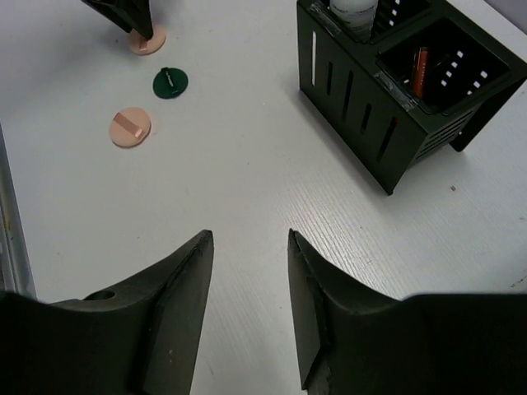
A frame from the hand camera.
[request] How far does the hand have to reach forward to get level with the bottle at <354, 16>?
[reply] About 23.8 cm
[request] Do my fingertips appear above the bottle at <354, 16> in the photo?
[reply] No
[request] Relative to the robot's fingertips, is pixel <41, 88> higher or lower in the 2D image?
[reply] Higher
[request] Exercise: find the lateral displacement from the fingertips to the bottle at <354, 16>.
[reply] 8.8 cm right
